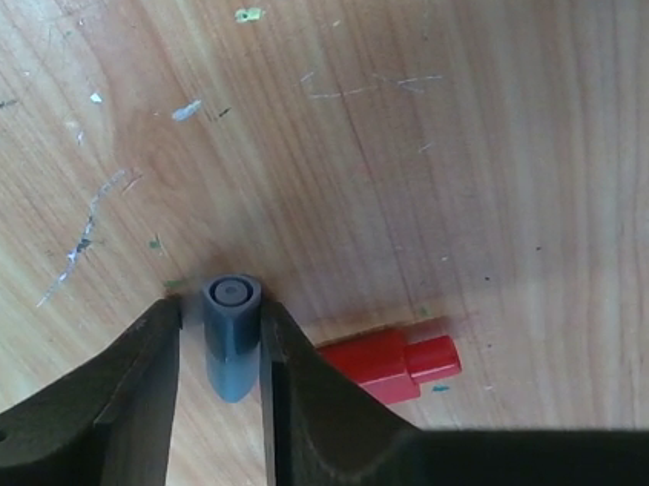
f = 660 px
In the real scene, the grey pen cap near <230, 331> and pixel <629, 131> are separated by 3.4 inches, point to point.
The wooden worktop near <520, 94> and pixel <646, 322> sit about 2.8 inches from each other.
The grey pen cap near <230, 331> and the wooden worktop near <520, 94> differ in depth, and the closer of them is the wooden worktop.
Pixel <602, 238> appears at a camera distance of 5.5 inches.
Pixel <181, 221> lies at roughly 5.1 inches from the camera.
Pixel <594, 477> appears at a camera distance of 1.3 inches.
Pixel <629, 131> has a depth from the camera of 4.8 inches.
